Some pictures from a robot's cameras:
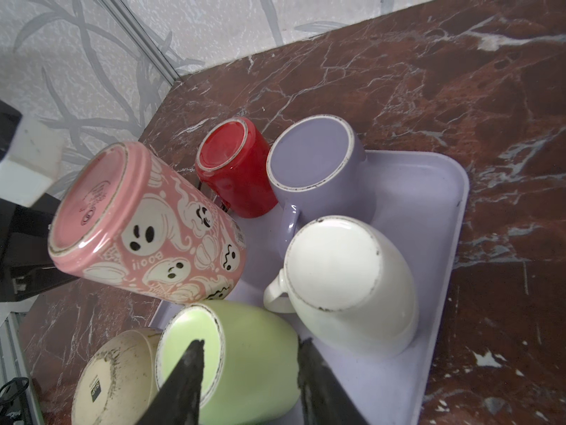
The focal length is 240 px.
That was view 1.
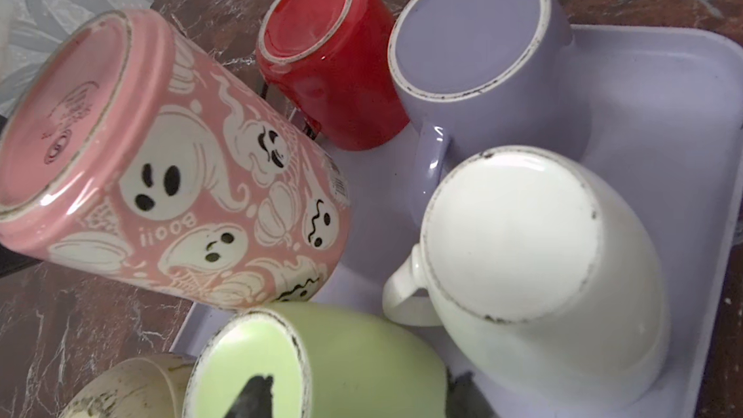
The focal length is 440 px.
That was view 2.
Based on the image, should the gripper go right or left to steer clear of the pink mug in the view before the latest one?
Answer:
Right
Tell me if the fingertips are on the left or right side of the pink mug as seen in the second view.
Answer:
Right
